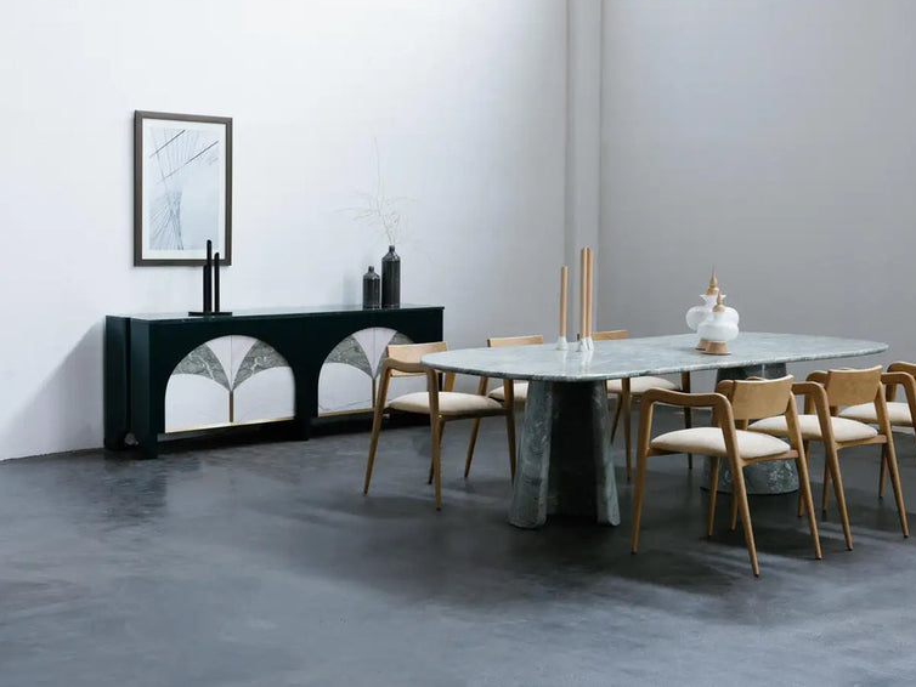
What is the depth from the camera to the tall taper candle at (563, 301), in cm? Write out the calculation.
Edge pixels: (564, 265), (561, 346)
Real size across the line of sight ~ 38.0 cm
Size in pixels = sqrt((564 - 561)**2 + (346 - 265)**2) = 81 px
Focal length ~ 1220 px
Depth = focal length * real size / size in pixels = 1220 * 38.0 / 81 = 572.3 cm
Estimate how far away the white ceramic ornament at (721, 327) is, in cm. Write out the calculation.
Edge pixels: (730, 306), (706, 354)
Real size across the line of sight ~ 25.2 cm
Size in pixels = sqrt((730 - 706)**2 + (354 - 306)**2) = 54 px
Depth = focal length * real size / size in pixels = 1220 * 25.2 / 54 = 569.3 cm
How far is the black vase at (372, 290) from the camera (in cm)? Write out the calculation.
Edge pixels: (371, 265), (371, 309)
Real size across the line of sight ~ 29.1 cm
Size in pixels = 309 - 265 = 44 px
Depth = focal length * real size / size in pixels = 1220 * 29.1 / 44 = 806.9 cm
